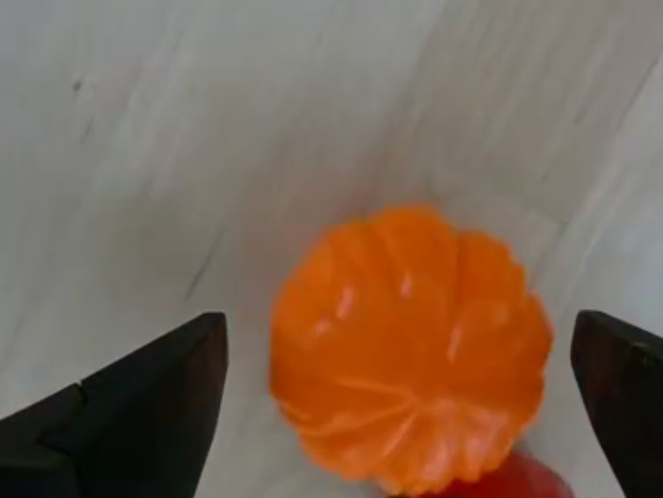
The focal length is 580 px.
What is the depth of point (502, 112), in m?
0.12
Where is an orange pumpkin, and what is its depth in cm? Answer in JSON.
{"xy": [411, 331], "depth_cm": 8.8}
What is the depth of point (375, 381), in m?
0.09
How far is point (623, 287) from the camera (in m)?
0.13
